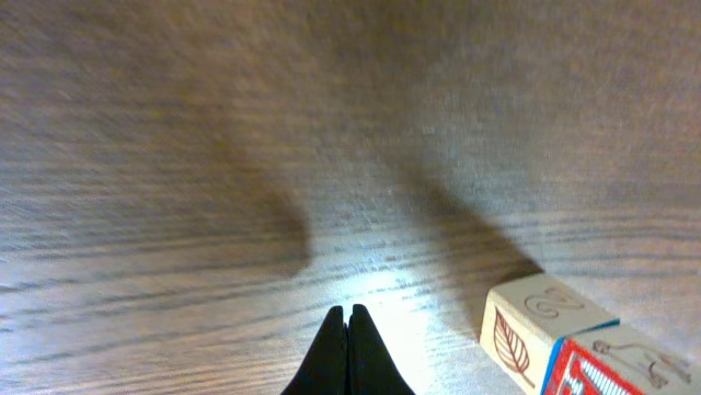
Question: What distance separates the point at 366,318 from the camera? Reply in plain English.
Answer: The camera sees the point at 366,318 at a depth of 8.5 cm.

Question: Which one's further back, the point at 508,245 or the point at 639,289? Reply in plain English.
Answer: Of the point at 508,245 and the point at 639,289, the more remote from the camera is the point at 639,289.

Question: Looking at this photo, what's the depth of the point at 137,154? Reply in plain English.
Answer: The estimated depth of the point at 137,154 from the camera is 8.0 cm.

Question: How far does the point at 441,31 lie from the point of view of this shot? Reply in plain English.
Answer: From the lens, the point at 441,31 is about 9.6 cm away.

Question: Estimate the distance from the camera to the point at 611,263. Reply in plain English.
Answer: The estimated depth of the point at 611,263 from the camera is 16.2 cm.

Question: Tell me the distance from the viewpoint to the point at 428,358. Reply in plain English.
Answer: The range from the camera to the point at 428,358 is 13.9 cm.

